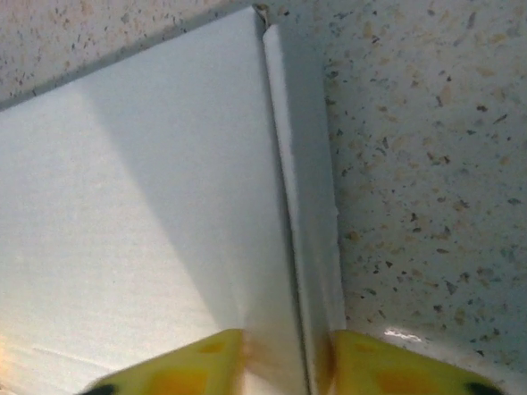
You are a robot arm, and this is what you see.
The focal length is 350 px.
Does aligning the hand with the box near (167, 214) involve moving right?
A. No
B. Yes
A. No

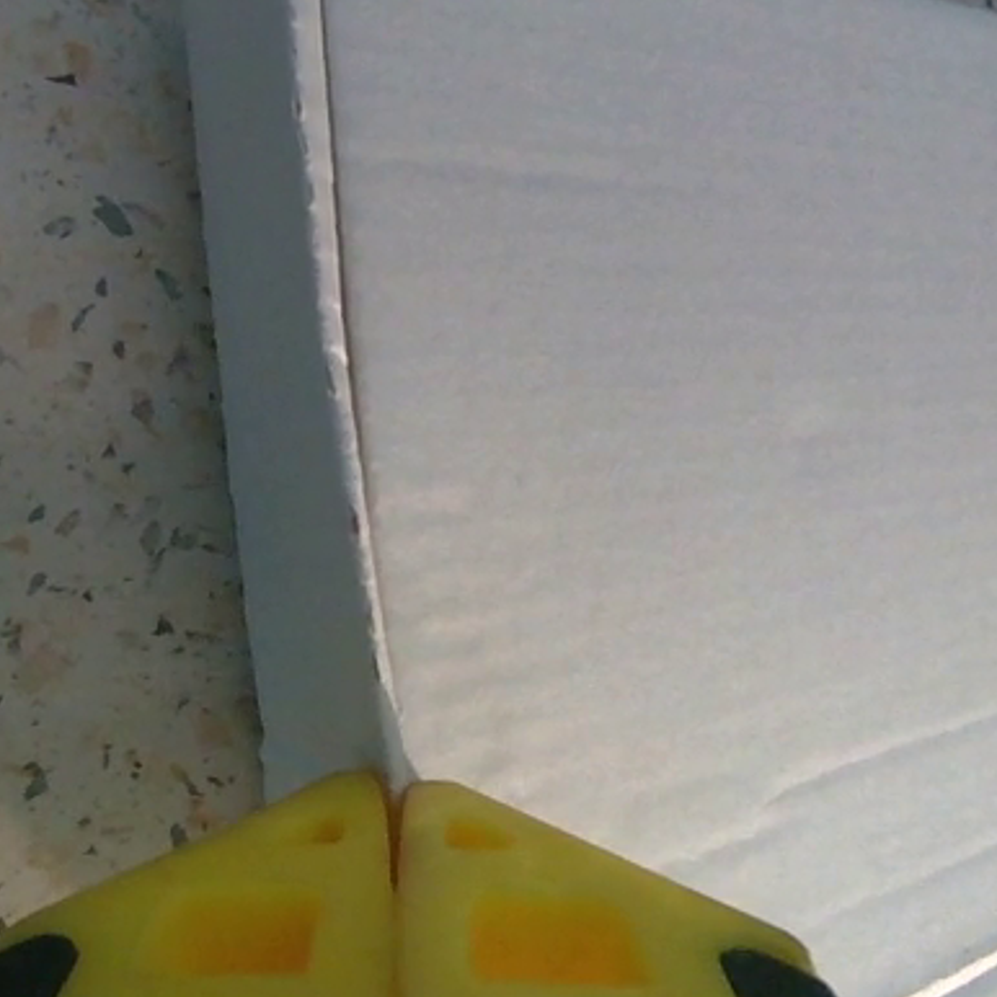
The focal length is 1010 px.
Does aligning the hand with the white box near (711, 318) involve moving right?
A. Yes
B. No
A. Yes

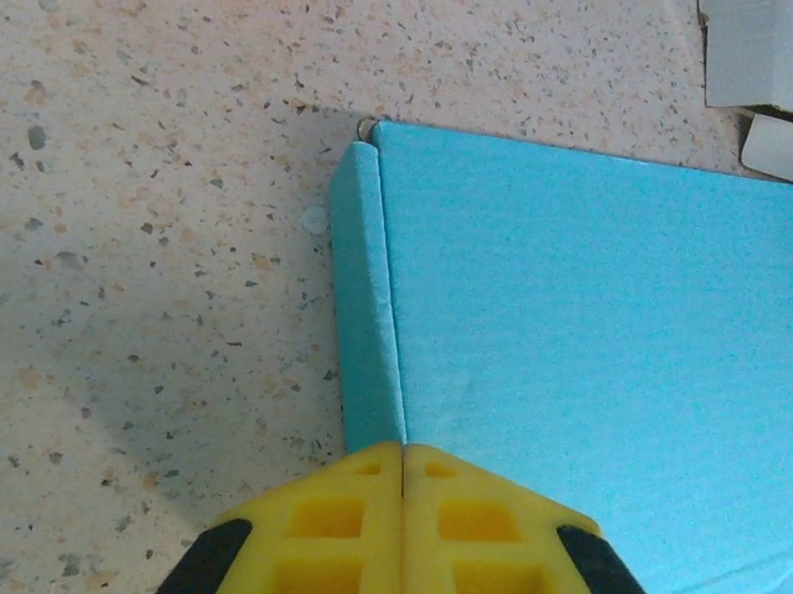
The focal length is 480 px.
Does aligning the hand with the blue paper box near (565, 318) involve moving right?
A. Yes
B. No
A. Yes

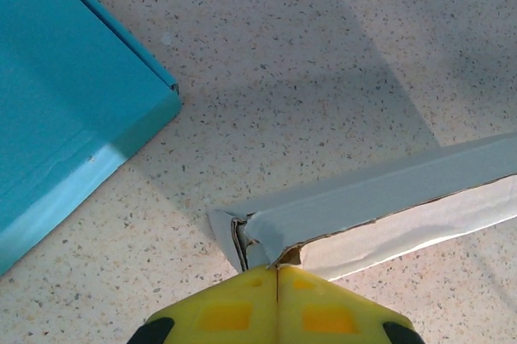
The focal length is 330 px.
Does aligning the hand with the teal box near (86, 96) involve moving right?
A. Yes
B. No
B. No

